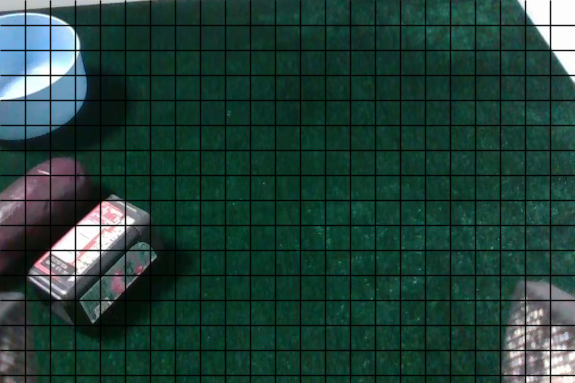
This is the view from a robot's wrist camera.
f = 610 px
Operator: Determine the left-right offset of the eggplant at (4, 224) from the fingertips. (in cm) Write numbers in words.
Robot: Seventeen centimetres to the left
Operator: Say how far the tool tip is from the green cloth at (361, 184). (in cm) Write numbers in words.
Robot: Thirty-seven centimetres
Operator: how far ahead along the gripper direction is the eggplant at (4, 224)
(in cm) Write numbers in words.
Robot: Twenty-eight centimetres
